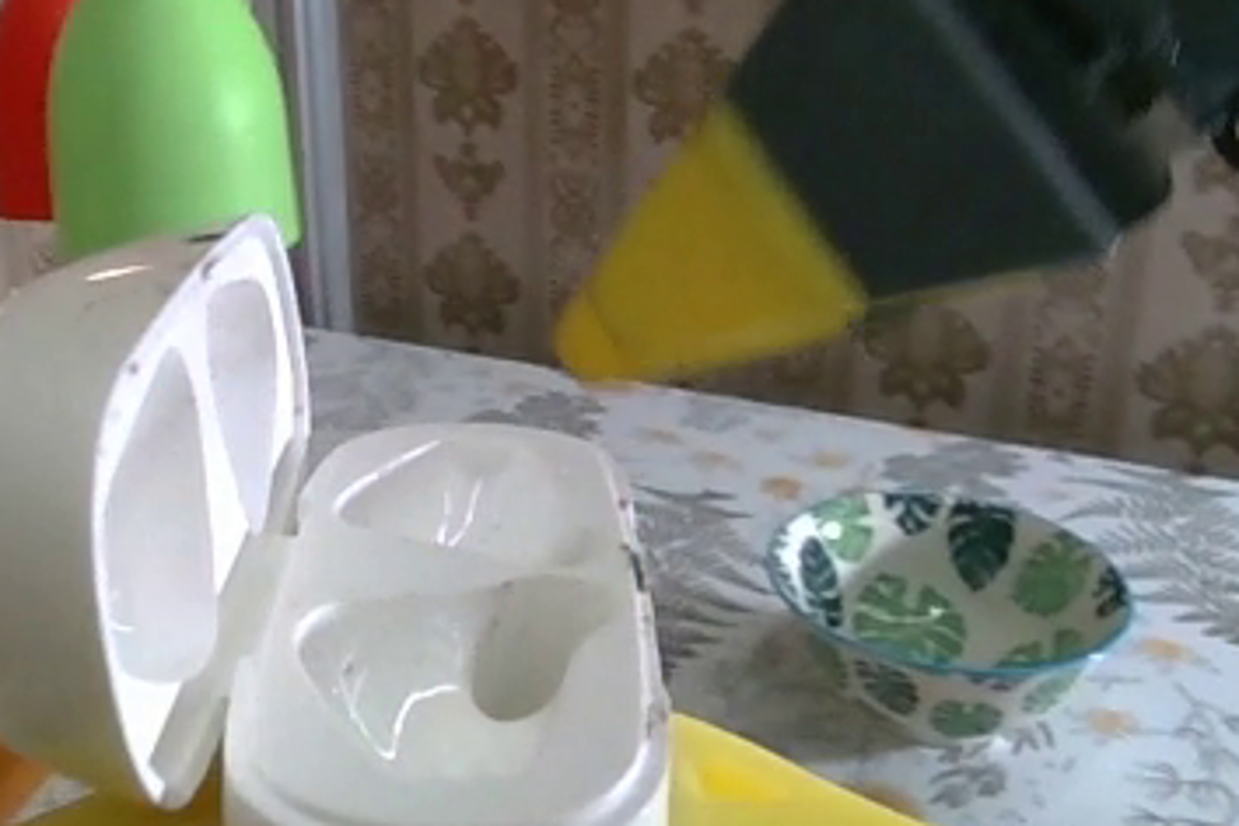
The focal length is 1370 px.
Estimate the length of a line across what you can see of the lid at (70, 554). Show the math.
Physical size ≈ 2.8 cm
Opposite edges: (25, 749), (145, 242)
Apparent size = √((145 − 25)² + (749 − 242)²) = 521 px
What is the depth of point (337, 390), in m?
0.789
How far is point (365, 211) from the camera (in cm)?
90.9
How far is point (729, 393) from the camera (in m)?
0.821
